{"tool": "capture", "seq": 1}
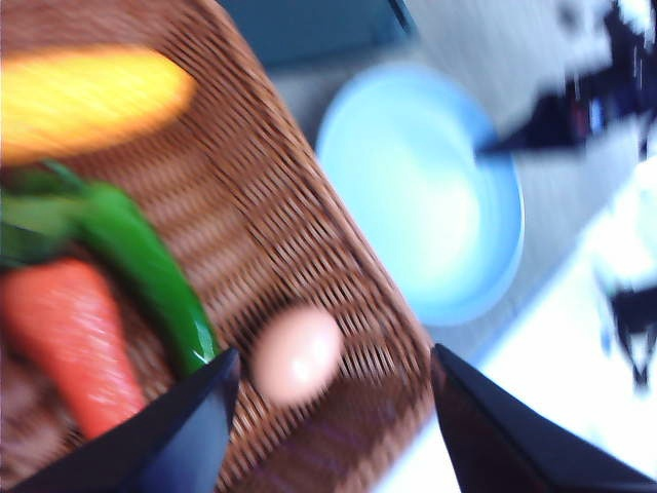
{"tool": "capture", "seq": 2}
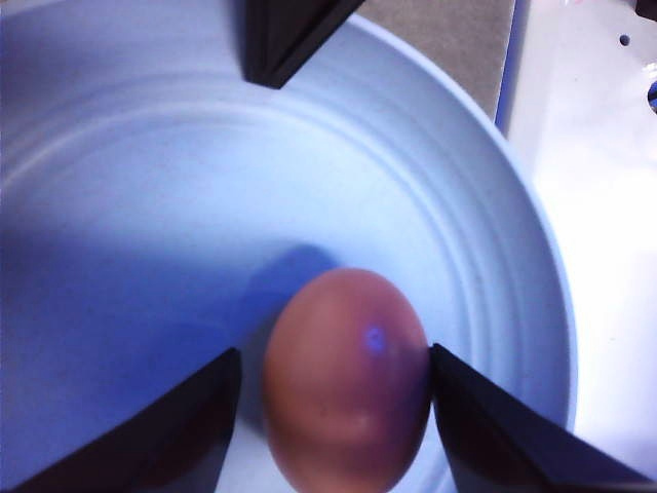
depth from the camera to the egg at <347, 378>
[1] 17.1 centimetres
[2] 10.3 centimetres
[2] 10.3 centimetres
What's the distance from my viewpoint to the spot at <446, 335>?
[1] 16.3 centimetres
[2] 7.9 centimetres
[1] 16.3 centimetres
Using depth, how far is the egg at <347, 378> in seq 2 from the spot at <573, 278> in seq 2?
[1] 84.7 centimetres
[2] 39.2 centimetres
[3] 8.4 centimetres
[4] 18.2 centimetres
[4] 18.2 centimetres
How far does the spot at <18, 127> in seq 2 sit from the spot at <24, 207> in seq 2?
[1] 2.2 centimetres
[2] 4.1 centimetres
[1] 2.2 centimetres
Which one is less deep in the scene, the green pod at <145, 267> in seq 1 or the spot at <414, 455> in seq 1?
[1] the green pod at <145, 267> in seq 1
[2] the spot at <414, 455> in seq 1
[1] the green pod at <145, 267> in seq 1
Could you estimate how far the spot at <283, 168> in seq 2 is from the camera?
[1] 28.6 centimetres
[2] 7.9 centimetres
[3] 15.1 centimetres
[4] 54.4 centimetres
[3] 15.1 centimetres
